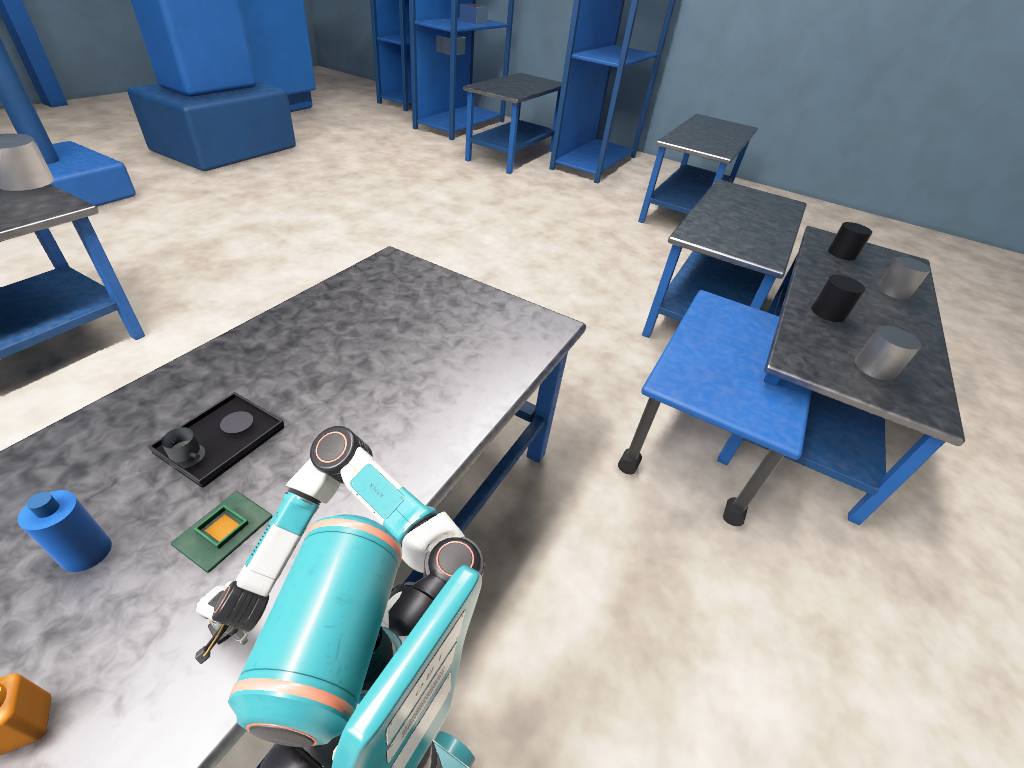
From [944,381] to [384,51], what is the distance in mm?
7865

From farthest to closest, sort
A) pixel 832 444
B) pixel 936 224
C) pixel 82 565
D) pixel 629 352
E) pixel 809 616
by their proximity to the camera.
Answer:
pixel 936 224
pixel 629 352
pixel 832 444
pixel 809 616
pixel 82 565

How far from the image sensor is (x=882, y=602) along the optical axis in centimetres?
223.2

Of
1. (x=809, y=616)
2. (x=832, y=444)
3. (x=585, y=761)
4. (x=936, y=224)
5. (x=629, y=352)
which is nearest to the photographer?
(x=585, y=761)

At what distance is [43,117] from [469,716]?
7.75 metres

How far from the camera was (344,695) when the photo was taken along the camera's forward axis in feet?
1.72

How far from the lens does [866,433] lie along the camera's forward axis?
266.3 cm

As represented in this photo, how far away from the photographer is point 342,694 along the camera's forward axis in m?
0.52

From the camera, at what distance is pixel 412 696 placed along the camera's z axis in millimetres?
549

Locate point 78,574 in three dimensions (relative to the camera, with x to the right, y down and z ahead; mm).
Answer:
(-1006, 442, 1149)

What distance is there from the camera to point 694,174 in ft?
18.56

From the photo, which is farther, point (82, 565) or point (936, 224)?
point (936, 224)

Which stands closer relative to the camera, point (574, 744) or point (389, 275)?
point (574, 744)

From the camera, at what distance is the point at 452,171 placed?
5.70m

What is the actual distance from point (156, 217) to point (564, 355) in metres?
4.10

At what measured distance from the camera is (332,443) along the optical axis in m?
0.98

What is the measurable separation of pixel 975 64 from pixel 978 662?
593.7cm

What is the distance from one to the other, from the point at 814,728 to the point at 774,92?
6.59 m

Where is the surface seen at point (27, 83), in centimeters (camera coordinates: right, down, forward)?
(-569.5, -353.2, 581.9)

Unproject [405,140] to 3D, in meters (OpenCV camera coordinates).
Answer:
(-1.366, -3.123, 6.350)

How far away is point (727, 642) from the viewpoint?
2.03m

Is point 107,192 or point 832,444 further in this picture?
point 107,192

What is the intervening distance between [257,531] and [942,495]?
339.3cm
